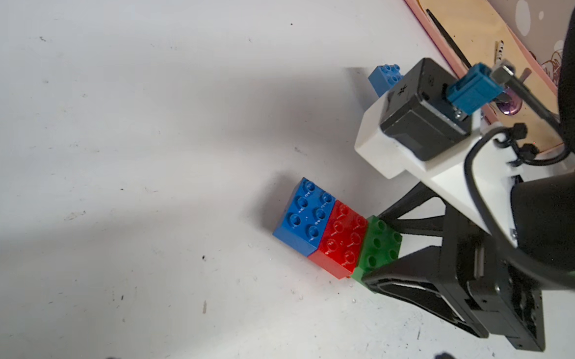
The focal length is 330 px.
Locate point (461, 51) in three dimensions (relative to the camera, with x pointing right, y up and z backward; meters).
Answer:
(0.296, 0.204, -0.578)

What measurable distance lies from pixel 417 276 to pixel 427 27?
0.502 m

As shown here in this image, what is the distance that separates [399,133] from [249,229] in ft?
0.494

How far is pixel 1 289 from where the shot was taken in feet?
0.613

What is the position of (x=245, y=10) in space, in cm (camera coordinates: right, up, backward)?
(-5.2, 19.3, -40.1)

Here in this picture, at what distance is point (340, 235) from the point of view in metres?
0.262

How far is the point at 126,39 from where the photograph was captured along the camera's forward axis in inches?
12.12

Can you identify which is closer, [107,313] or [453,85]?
[453,85]

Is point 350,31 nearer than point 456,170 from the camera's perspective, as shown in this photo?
No

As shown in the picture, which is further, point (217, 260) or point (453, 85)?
point (217, 260)

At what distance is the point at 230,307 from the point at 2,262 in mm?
145

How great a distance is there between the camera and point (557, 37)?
0.652 meters

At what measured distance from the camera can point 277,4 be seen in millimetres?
434

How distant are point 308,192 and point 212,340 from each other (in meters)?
0.123

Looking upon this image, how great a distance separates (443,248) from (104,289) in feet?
0.690

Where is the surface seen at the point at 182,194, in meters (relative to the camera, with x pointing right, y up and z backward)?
(-0.084, -0.011, -0.260)

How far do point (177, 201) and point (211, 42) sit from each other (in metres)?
0.181

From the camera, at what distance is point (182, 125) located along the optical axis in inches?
11.39

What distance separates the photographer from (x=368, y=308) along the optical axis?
0.931 feet

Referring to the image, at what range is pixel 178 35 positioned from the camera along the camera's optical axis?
0.337 metres

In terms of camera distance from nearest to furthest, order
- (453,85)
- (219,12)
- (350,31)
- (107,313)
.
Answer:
(453,85)
(107,313)
(219,12)
(350,31)

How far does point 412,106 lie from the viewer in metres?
0.152

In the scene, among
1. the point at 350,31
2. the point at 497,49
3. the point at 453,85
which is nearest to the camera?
the point at 453,85
